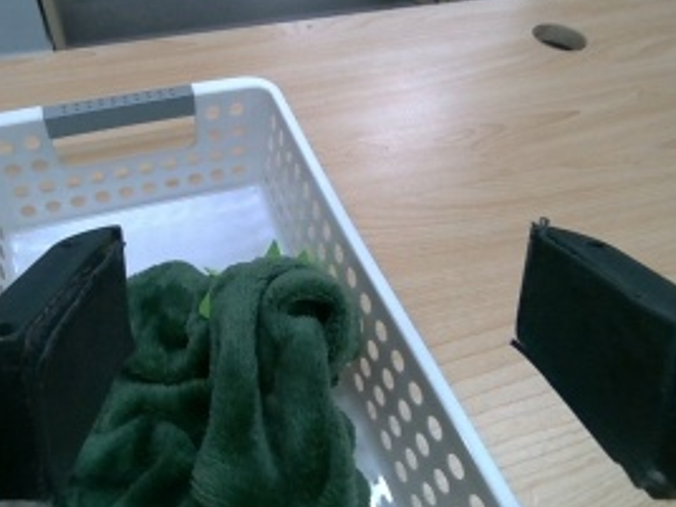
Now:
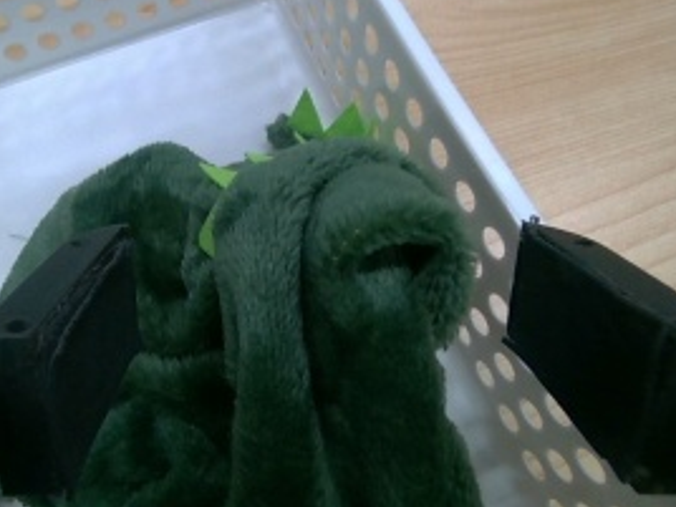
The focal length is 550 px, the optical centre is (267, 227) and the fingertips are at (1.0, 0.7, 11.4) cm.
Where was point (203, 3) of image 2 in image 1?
[210, 183]
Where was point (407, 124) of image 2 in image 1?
[335, 261]
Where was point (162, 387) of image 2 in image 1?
[164, 401]
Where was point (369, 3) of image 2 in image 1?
[316, 188]
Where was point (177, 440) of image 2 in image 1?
[169, 436]
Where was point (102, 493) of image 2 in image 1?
[104, 494]
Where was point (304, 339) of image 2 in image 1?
[255, 350]
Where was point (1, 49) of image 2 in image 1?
[69, 198]
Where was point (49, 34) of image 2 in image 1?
[103, 192]
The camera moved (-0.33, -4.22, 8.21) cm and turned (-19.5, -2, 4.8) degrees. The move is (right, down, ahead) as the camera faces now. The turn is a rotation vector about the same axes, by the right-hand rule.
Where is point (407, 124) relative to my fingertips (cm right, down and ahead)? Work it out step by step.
In image 1: (335, 261)
Lens distortion: small
Without the rotation = (335, 261) rotated by (19.5, 2, -4.8) degrees = (352, 62)
Parallax in y = 62 − 124 = -62 px
Pixels from centre = 62 − 227 = -165 px
Depth = (focal length × move down − pixels from centre × move ahead) / parallax = (550 × (-4.22) − (-165) × 8.21) / (-62) = (-2321 − (-1354.65)) / (-62) = -966.35 / (-62) = 15.6 cm
Right of the camera = (x − centre x) × depth / focal length = (407 − 267) × 15.6 / 550 = 4.0 cm
Down from the camera = (y − centre y) × depth / focal length = (124 − 227) × 15.6 / 550 = -2.9 cm
Offset = (right, down, depth) − fingertips = (4.0, -2.9, 15.6) − (1.0, 0.7, 11.4) = (3.0, -3.6, 4.2) cm
Between the fingers? no
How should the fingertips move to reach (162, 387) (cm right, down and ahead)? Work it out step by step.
In image 1: (164, 401)
Lens distortion: small
Without the rotation = (164, 401) rotated by (19.5, 2, -4.8) degrees = (195, 215)
Parallax in y = 215 − 387 = -172 px
Pixels from centre = 215 − 227 = -12 px
Depth = (focal length × move down − pixels from centre × move ahead) / parallax = (550 × (-4.22) − (-12) × 8.21) / (-172) = (-2321 − (-98.52)) / (-172) = -2222.48 / (-172) = 12.9 cm
Right of the camera = (x − centre x) × depth / focal length = (162 − 267) × 12.9 / 550 = -2.5 cm
Down from the camera = (y − centre y) × depth / focal length = (387 − 227) × 12.9 / 550 = 3.8 cm
Offset = (right, down, depth) − fingertips = (-2.5, 3.8, 12.9) − (1.0, 0.7, 11.4) = (-3.5, 3.1, 1.5) cm
Between the fingers? no
